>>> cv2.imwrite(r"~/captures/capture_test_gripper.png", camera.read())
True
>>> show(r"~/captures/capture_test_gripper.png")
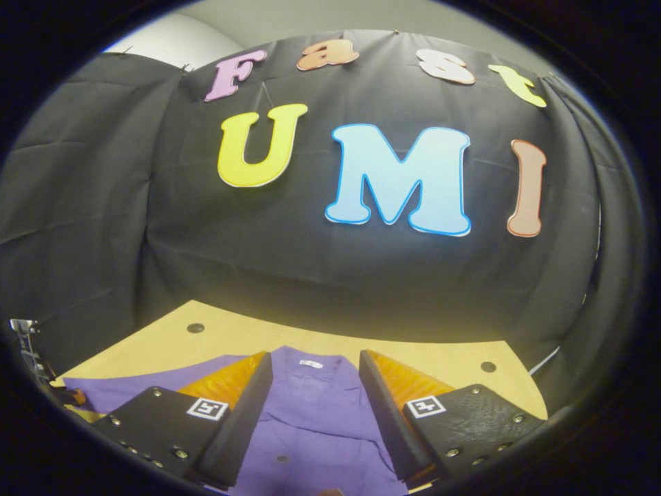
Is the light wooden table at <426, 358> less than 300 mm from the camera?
no
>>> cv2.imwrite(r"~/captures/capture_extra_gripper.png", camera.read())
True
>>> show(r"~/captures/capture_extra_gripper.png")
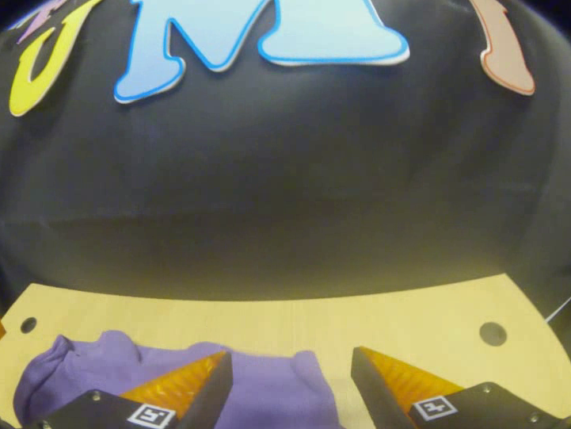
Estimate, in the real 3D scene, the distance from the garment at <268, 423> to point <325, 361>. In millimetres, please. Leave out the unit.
112
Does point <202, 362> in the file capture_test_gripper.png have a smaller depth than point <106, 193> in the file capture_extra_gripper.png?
no
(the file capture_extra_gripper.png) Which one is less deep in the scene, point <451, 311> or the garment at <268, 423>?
garment at <268, 423>
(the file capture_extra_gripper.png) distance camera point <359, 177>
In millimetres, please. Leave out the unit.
277
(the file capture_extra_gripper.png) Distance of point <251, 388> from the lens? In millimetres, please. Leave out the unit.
219
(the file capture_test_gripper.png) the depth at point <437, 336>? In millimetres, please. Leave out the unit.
535
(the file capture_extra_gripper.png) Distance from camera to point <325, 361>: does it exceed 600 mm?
no
